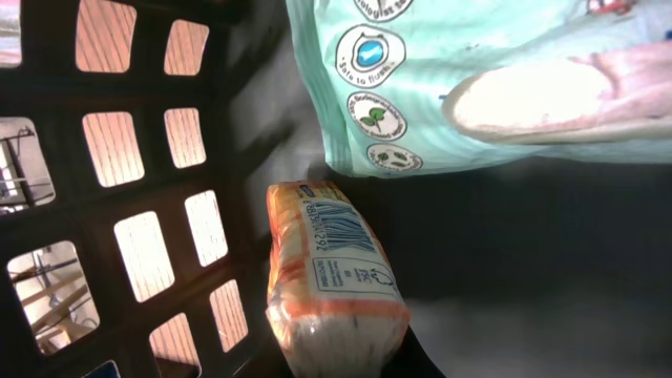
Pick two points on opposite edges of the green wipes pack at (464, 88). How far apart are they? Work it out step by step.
True size: about 5.9 cm
Edge pixels: (308, 88), (614, 88)
Size in pixels = 614 - 308 = 306 px
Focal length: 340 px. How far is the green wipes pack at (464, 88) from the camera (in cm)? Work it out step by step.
Distance = focal length * true size / size in pixels = 340 * 5.9 / 306 = 6.6 cm
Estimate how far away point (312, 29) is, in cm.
7.1
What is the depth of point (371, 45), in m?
0.065
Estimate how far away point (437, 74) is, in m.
0.063
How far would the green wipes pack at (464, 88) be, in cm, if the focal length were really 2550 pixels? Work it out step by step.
Distance = focal length * true size / size in pixels = 2550 * 5.9 / 306 = 49.2 cm
